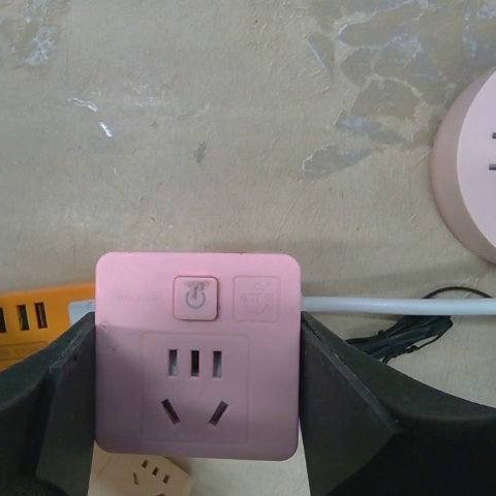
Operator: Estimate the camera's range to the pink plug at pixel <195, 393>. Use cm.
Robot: 12.2
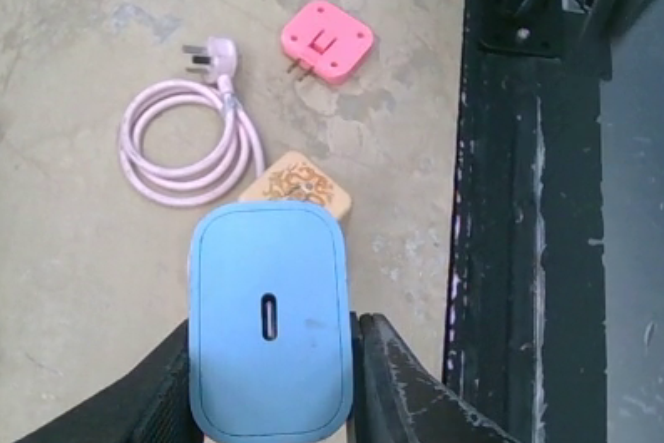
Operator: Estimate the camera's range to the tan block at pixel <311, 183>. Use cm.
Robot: 44.9
